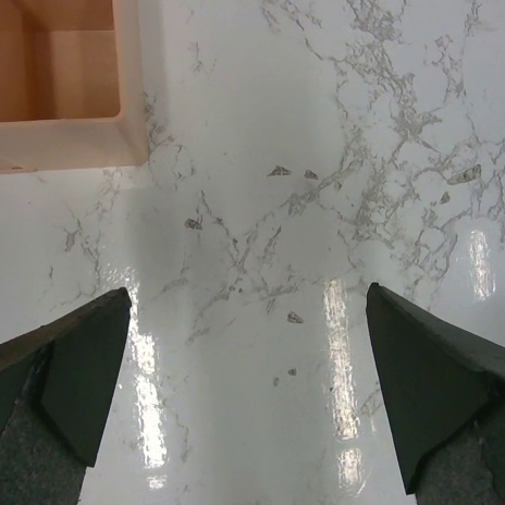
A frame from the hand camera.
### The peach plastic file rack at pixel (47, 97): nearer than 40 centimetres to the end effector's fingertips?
Yep.

